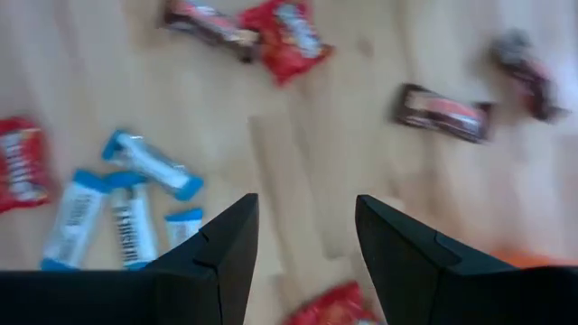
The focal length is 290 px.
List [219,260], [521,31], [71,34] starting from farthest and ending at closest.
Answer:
[521,31], [71,34], [219,260]

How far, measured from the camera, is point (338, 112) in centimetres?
28.7

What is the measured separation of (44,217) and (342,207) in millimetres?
275

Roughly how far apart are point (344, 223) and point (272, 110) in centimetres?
13.2

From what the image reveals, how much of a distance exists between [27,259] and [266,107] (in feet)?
0.84

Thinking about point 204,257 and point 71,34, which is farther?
point 71,34

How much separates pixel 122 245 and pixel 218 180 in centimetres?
10.3

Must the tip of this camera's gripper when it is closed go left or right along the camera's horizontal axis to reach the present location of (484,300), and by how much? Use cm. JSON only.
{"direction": "right", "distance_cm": 2.3}

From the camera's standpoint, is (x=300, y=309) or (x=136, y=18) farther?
(x=300, y=309)

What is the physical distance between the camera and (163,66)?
0.27m

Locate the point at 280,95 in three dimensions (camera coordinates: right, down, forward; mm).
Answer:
(-7, -62, 280)

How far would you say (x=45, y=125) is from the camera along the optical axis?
0.26 m

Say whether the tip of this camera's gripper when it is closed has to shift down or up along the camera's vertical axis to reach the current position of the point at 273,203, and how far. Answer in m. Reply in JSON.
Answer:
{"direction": "down", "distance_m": 0.023}

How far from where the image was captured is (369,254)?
0.10 meters

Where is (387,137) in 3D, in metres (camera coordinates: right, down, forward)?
(0.100, -0.023, 0.293)

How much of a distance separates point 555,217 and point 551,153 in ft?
0.23

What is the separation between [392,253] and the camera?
8.1 centimetres

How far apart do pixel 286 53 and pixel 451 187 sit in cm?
21.5

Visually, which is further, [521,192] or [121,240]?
[521,192]

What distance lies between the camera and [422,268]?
0.07 m

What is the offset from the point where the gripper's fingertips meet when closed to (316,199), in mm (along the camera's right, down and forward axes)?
(18, 19, 180)

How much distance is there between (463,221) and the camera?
1.008 ft

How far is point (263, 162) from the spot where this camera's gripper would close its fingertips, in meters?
0.18

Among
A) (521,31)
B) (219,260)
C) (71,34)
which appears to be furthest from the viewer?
(521,31)

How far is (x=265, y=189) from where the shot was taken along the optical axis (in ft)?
0.93

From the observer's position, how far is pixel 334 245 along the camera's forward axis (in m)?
0.29

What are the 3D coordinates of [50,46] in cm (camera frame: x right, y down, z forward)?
(-20.9, -10.0, 25.5)
